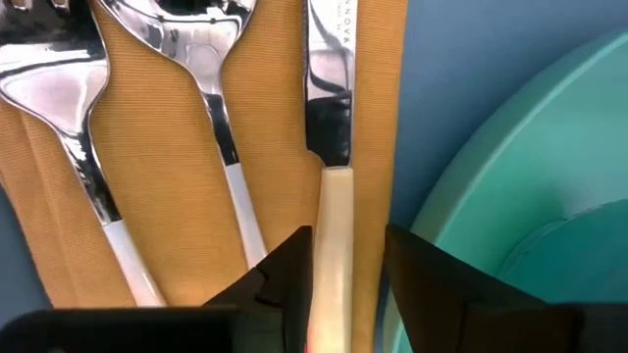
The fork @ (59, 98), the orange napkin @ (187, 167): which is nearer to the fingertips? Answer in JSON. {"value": "orange napkin"}
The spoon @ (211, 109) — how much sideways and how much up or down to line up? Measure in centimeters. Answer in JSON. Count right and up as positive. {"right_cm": -4.2, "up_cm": 4.3}
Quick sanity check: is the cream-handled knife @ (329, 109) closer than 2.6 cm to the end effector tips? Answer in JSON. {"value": false}
